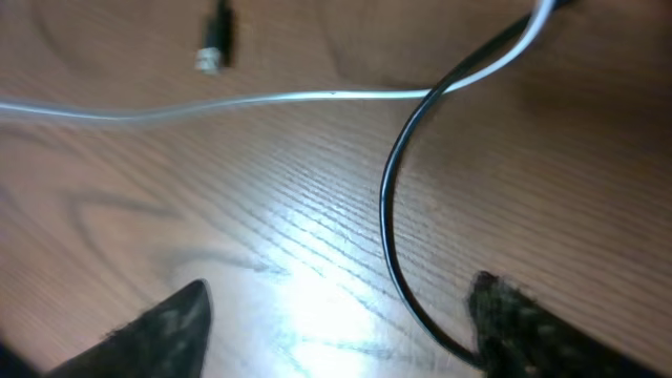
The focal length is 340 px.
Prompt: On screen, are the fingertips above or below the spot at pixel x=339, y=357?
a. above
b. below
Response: a

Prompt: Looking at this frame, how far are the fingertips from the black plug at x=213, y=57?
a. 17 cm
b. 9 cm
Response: a

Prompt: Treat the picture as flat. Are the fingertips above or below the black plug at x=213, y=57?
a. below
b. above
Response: a

